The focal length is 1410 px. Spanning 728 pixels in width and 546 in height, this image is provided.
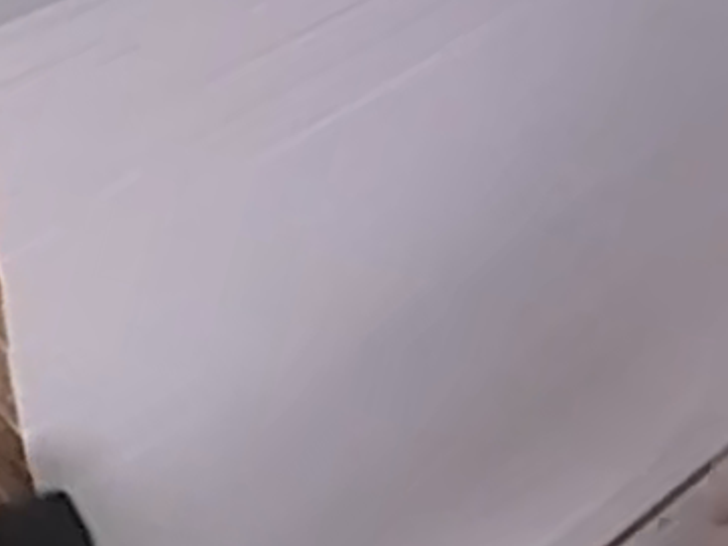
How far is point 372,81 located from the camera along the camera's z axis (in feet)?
1.105

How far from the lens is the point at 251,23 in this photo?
298 millimetres

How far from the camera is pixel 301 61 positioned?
0.316 m

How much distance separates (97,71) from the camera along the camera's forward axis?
0.897 feet

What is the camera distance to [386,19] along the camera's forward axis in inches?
12.95

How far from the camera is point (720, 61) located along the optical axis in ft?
1.449

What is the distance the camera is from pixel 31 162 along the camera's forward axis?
272 mm
